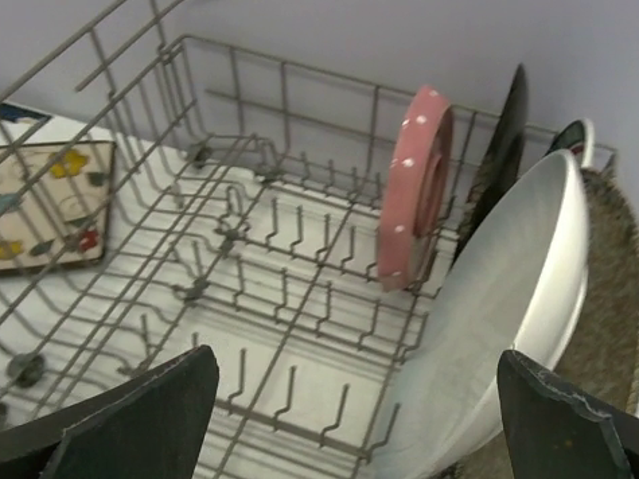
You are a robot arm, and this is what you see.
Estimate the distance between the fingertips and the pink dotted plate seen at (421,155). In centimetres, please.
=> 30.7 centimetres
